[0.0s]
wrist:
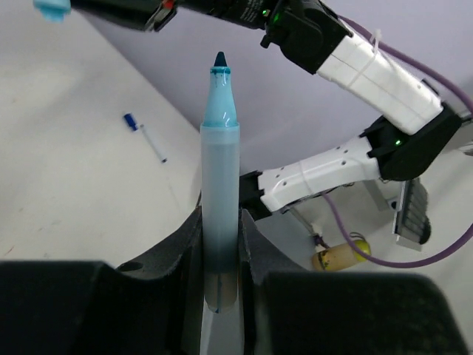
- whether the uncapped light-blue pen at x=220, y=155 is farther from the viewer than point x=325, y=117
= No.
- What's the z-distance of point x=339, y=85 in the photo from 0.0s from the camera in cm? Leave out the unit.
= 34.8
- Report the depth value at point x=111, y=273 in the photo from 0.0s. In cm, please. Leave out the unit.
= 3.6
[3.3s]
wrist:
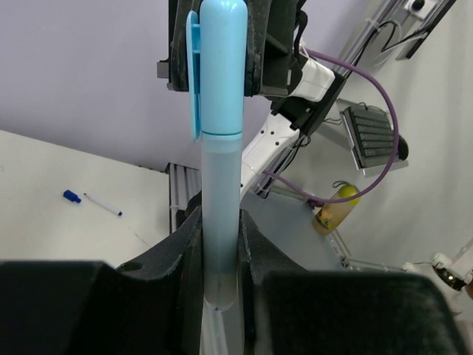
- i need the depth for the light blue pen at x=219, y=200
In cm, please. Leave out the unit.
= 10.4
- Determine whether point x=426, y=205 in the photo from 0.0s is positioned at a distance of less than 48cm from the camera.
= No.
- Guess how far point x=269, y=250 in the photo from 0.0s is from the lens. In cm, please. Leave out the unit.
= 9.1
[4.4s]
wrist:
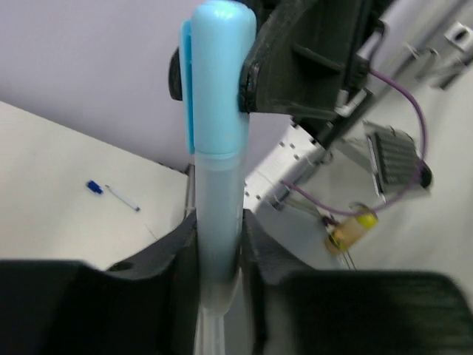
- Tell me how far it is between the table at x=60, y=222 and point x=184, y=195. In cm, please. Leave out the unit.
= 29.4
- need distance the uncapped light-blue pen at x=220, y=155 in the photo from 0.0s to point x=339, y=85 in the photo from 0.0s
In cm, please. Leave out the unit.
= 29.8
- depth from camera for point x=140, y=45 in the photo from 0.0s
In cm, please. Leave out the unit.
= 66.5
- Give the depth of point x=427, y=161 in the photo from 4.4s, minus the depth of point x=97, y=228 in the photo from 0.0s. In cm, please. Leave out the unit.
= 61.4
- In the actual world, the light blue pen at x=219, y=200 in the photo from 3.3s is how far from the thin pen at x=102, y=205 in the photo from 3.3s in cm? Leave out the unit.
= 56.3
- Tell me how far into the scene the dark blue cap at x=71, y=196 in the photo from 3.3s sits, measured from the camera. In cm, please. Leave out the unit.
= 56.9
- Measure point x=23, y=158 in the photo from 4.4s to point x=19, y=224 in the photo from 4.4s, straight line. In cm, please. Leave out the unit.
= 16.2
